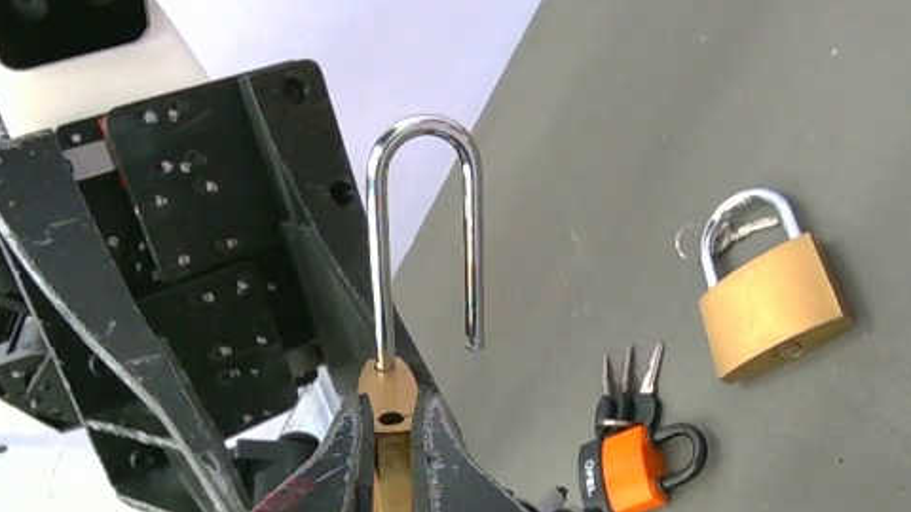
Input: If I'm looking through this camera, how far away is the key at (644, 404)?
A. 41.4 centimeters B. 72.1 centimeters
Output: A.
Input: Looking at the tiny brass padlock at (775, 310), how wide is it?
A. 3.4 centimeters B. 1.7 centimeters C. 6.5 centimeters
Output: C.
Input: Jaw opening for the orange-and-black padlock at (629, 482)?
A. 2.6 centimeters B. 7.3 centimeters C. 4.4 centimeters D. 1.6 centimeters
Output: C.
